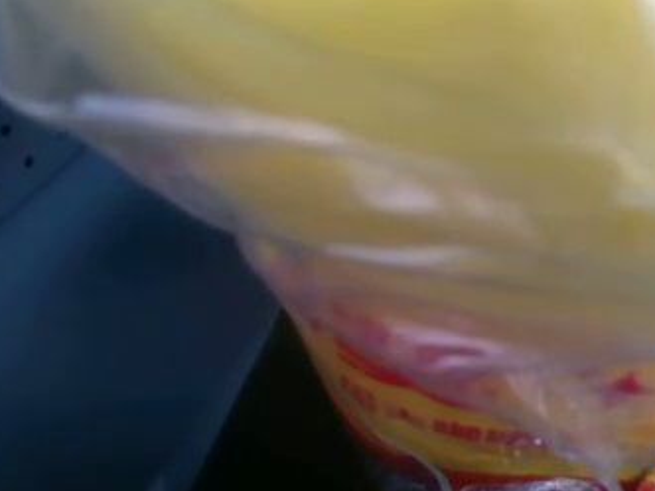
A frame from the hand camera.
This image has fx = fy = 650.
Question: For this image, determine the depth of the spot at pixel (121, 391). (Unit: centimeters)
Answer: around 29.6 cm

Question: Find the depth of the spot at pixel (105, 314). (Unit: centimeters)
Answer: around 31.8 cm

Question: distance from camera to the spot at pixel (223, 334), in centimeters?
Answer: around 30.8 cm

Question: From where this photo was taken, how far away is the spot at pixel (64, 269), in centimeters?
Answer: around 33.3 cm

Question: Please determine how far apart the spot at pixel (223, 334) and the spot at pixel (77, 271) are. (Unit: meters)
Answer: around 0.079 m

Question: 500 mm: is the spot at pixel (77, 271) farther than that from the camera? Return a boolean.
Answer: false

